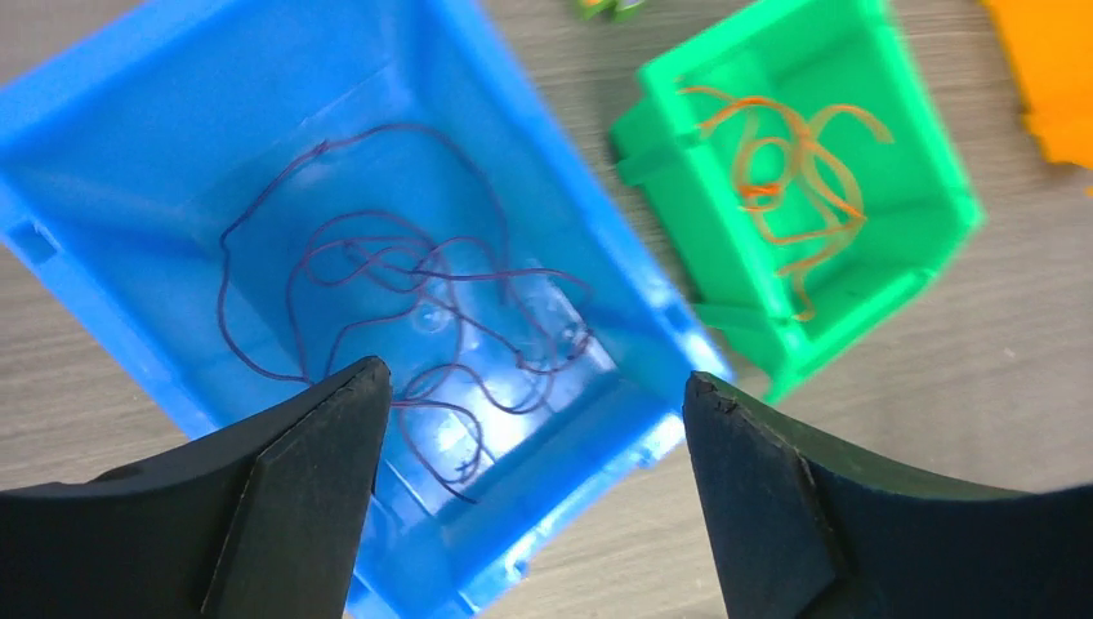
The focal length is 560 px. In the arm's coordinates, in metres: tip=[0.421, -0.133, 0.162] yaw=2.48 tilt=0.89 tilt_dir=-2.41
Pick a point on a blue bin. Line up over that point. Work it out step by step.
Blue bin: at (157, 123)
Where the gripper would land: (480, 347)
Offset right in the picture ≈ -0.117 m
Offset up in the picture ≈ 0.081 m
Picture right, in the arm's axes = (cos(yaw), sin(yaw)) = (cos(2.48), sin(2.48)) = (-0.789, 0.614)
Picture up, in the arm's axes = (-sin(yaw), cos(yaw)) = (-0.614, -0.789)
Move = offset right × picture right + offset up × picture up = -0.117 × (-0.789, 0.614) + 0.081 × (-0.614, -0.789) = (0.043, -0.136) m
New position = tip + move = (0.421, -0.133) + (0.043, -0.136) = (0.464, -0.269) m
Distance to move = √(0.043² + (-0.136)²) = 0.143 m
Lined up already (within 0.02 m)? 0.143 ≥ 0.02, so no
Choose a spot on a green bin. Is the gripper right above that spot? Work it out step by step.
Green bin: at (813, 54)
Where the gripper would land: (480, 347)
Offset right in the picture ≈ 0.164 m
Offset up in the picture ≈ 0.149 m
Picture right, in the arm's axes = (cos(yaw), sin(yaw)) = (cos(2.48), sin(2.48)) = (-0.789, 0.614)
Picture up, in the arm's axes = (-sin(yaw), cos(yaw)) = (-0.614, -0.789)
Move = offset right × picture right + offset up × picture up = 0.164 × (-0.789, 0.614) + 0.149 × (-0.614, -0.789) = (-0.221, -0.017) m
New position = tip + move = (0.421, -0.133) + (-0.221, -0.017) = (0.200, -0.150) m
Distance to move = √((-0.221)² + (-0.017)²) = 0.222 m
Lined up (within 0.02 m)? 0.222 ≥ 0.02, so no
